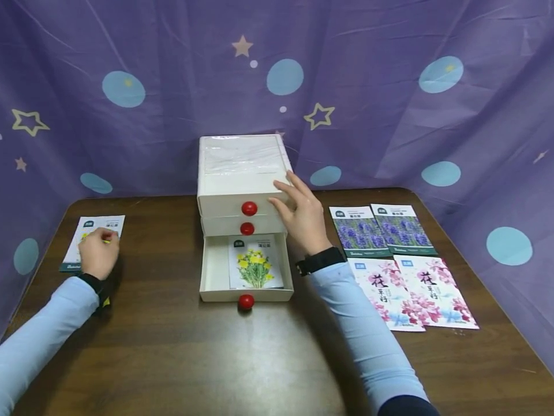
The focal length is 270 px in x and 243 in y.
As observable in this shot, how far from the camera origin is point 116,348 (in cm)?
46.7

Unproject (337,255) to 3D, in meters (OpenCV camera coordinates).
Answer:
(0.094, 0.085, 0.449)

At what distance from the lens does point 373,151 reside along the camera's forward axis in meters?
0.730

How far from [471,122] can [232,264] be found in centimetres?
61.6

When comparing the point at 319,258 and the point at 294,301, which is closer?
the point at 319,258

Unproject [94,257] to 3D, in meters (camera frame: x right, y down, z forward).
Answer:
(-0.330, 0.101, 0.450)

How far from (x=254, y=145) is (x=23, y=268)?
56.8cm

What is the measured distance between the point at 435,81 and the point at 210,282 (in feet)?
2.147

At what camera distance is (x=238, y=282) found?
585 mm

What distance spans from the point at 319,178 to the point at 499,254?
1.371 ft

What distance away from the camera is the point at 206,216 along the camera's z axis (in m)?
0.523

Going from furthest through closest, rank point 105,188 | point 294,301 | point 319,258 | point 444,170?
point 444,170, point 105,188, point 294,301, point 319,258

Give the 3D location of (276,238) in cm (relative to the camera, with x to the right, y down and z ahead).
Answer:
(-0.3, 8.3, 67.6)

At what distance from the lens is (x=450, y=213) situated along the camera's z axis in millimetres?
856

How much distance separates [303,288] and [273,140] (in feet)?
1.187

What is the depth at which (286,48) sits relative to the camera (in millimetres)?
483

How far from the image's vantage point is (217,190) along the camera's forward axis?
481 millimetres

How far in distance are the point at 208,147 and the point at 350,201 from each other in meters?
0.446

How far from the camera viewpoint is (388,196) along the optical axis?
845 mm

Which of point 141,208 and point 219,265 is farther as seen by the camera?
point 141,208

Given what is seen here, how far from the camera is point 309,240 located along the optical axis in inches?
17.97

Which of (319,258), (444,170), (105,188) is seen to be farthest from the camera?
(444,170)

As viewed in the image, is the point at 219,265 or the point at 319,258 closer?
the point at 319,258
